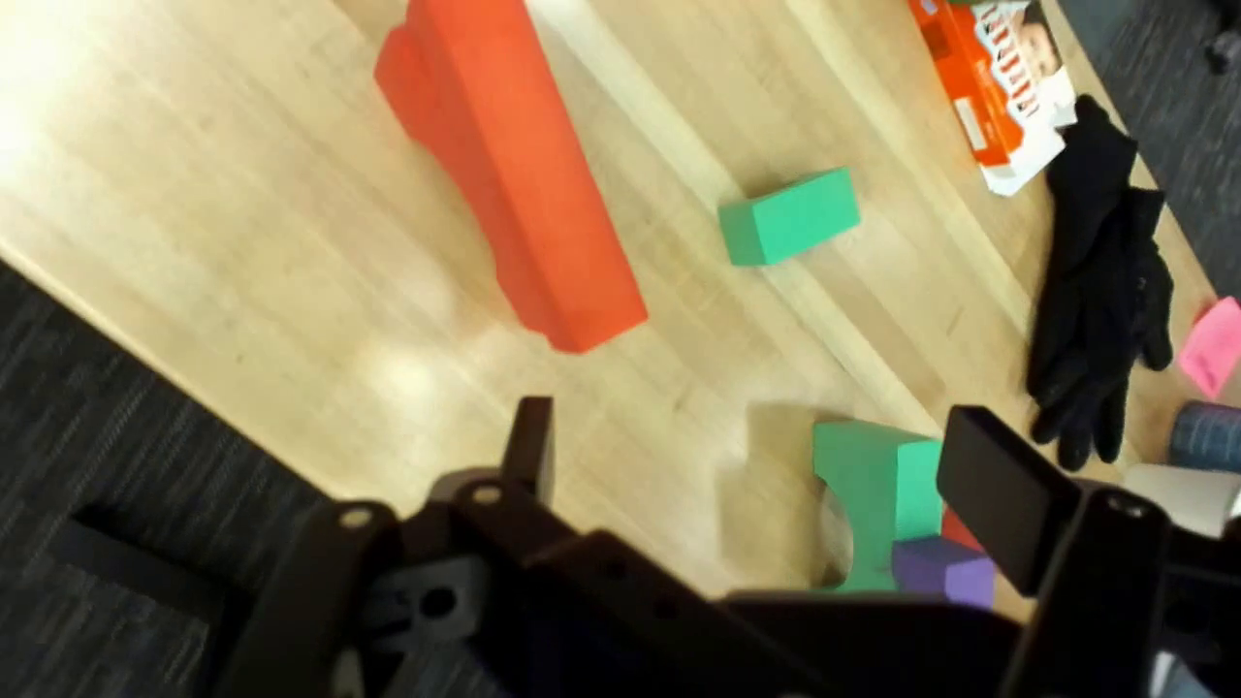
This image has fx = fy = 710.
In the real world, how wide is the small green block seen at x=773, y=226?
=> Maybe 3.9 centimetres.
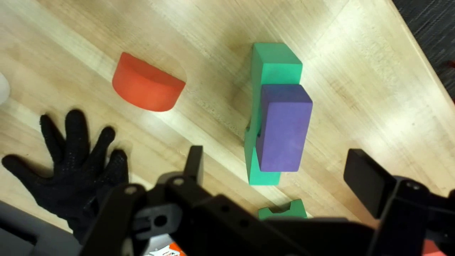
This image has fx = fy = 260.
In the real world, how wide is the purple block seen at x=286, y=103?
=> Maybe 4.0 centimetres.
